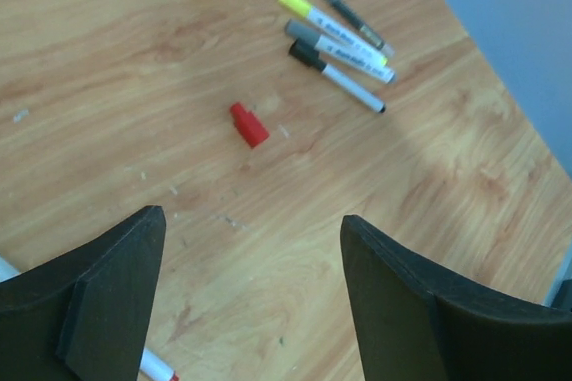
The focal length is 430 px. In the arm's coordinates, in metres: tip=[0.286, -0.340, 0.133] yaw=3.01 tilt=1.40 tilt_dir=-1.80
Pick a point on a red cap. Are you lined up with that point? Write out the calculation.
Red cap: pixel (249, 124)
Where the gripper would land, going straight down: (153, 289)
Gap right in the picture: about 0.050 m
Gap up in the picture: about 0.119 m
Picture right, in the arm's axes = (cos(yaw), sin(yaw)) = (cos(3.01), sin(3.01)) = (-0.991, 0.131)
Picture up, in the arm's axes = (-sin(yaw), cos(yaw)) = (-0.131, -0.991)
Move = gap right * picture right + gap up * picture up = 0.050 * (-0.991, 0.131) + 0.119 * (-0.131, -0.991) = (-0.065, -0.111) m
Target = tip + move = (0.286, -0.340) + (-0.065, -0.111) = (0.221, -0.451) m
Length of the move = sqrt((-0.065)^2 + (-0.111)^2) = 0.129 m
Lined up (within 0.02 m)? 0.129 >= 0.02, so no
